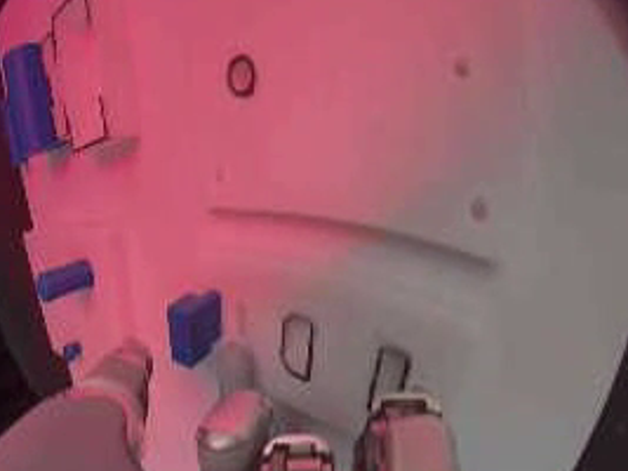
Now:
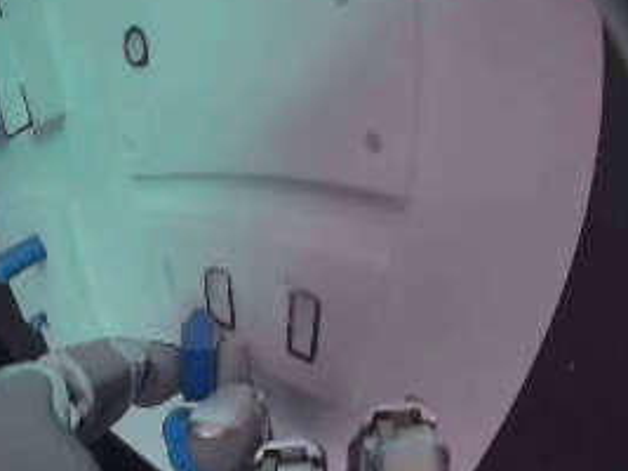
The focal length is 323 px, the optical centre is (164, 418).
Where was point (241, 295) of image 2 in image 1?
[322, 346]
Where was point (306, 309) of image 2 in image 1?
[393, 366]
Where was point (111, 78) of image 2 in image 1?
[207, 104]
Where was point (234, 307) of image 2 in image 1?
[312, 357]
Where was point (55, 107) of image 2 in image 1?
[131, 127]
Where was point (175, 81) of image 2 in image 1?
[282, 117]
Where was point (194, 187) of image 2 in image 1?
[284, 229]
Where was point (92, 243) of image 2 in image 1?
[151, 276]
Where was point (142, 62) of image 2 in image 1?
[246, 92]
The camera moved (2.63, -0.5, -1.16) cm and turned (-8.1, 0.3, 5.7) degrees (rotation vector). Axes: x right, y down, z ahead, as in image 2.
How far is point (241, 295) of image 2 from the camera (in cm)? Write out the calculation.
In image 1: (322, 346)
Lens distortion: too large to triangulate
Depth ≈ 12.2 cm
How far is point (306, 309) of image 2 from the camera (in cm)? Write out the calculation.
In image 1: (393, 366)
Lens distortion: too large to triangulate
Depth ≈ 10.3 cm
